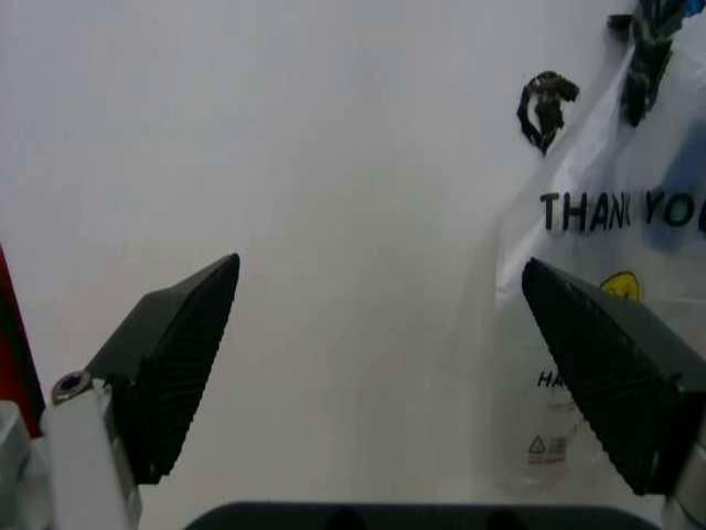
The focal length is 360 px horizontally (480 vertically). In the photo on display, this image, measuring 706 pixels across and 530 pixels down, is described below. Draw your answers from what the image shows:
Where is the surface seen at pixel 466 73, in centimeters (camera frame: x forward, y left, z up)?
(39.8, -13.0, 16.3)

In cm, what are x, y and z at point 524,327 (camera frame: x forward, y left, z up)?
(41.9, -20.6, -5.2)

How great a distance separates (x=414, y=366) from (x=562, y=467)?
0.695 feet

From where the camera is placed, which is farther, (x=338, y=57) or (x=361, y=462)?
(x=361, y=462)

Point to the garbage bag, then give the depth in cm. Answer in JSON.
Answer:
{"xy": [608, 248], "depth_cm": 40.8}

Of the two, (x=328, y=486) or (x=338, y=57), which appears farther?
(x=328, y=486)

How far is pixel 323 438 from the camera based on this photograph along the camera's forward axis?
50.0 centimetres

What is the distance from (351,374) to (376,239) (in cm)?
14.2

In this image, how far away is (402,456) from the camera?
1.642ft

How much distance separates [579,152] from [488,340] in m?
0.194

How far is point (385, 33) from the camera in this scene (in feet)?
1.286

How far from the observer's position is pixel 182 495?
1.741ft

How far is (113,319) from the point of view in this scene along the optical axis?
1.562 feet

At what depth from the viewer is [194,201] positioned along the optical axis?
439 millimetres

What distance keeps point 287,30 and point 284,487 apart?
455 mm

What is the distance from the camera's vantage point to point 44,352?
0.490 meters

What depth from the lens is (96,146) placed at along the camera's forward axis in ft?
1.411
